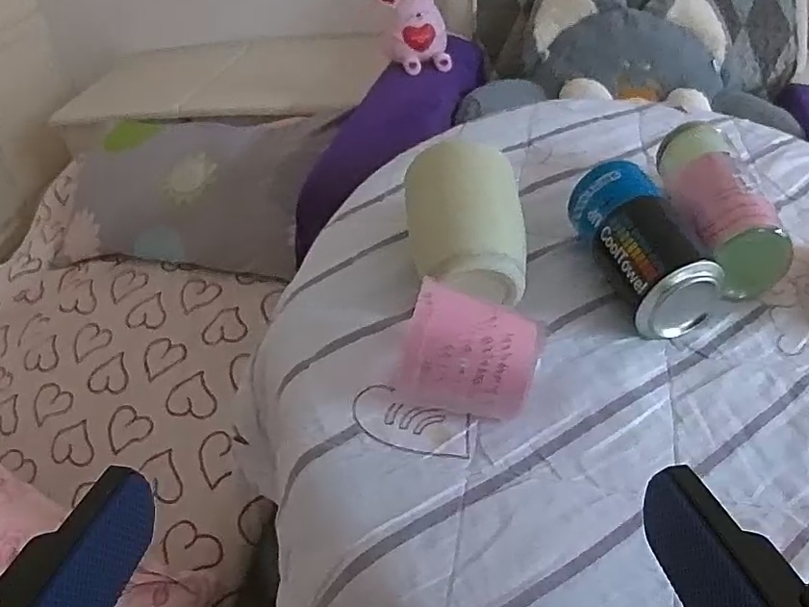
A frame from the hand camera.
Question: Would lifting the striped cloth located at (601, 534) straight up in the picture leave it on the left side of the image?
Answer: no

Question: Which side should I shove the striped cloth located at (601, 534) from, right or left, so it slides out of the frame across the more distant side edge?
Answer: right

